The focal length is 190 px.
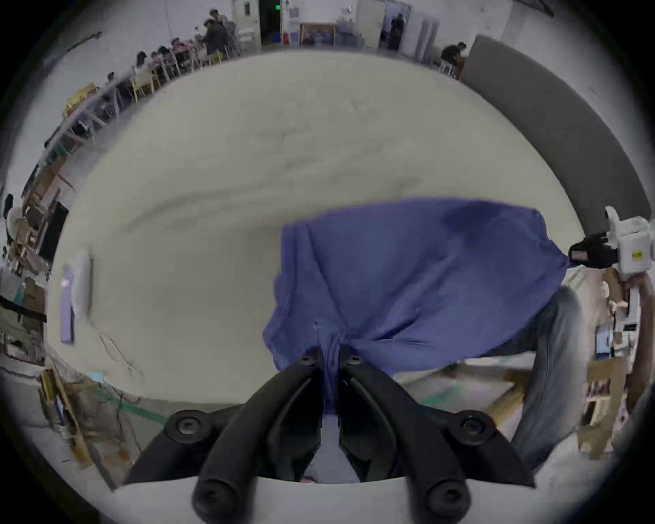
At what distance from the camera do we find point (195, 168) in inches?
9.55

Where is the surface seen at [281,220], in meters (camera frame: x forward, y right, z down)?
(0.215, -0.053, -0.049)

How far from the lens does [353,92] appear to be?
0.376 m

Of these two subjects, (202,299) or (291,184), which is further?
(291,184)

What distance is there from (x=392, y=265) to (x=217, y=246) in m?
0.195

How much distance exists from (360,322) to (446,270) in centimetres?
11.7

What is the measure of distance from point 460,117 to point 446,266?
59.4 cm

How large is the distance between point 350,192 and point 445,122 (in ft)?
1.400

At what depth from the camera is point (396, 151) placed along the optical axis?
11.09 inches

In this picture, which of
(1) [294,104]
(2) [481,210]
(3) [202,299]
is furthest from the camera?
(1) [294,104]

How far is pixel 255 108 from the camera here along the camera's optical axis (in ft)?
1.052

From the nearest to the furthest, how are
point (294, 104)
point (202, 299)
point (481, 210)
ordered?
point (202, 299) → point (481, 210) → point (294, 104)

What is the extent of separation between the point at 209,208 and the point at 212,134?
0.202 metres

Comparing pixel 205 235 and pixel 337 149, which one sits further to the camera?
pixel 337 149

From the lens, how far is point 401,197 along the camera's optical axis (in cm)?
24.2

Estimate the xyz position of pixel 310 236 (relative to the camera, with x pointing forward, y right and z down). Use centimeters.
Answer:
(20.8, -1.9, -2.8)

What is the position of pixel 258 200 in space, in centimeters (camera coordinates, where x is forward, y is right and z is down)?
(22.3, -8.6, -7.8)

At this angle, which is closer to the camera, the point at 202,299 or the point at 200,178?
the point at 202,299

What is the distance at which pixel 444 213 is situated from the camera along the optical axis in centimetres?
22.3

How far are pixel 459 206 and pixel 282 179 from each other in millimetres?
249

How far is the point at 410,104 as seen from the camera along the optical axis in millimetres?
383

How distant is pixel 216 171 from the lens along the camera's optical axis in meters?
0.240

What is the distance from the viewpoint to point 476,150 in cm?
33.2
